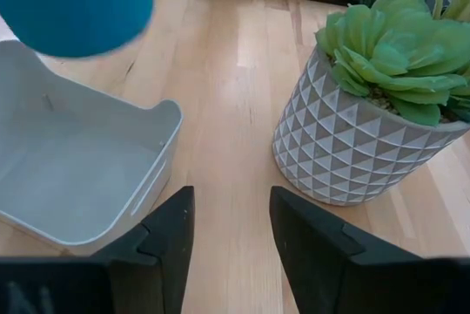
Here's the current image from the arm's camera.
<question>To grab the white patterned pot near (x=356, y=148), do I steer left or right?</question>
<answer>Right.</answer>
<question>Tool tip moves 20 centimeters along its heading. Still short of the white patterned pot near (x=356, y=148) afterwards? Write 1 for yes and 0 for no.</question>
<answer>0</answer>
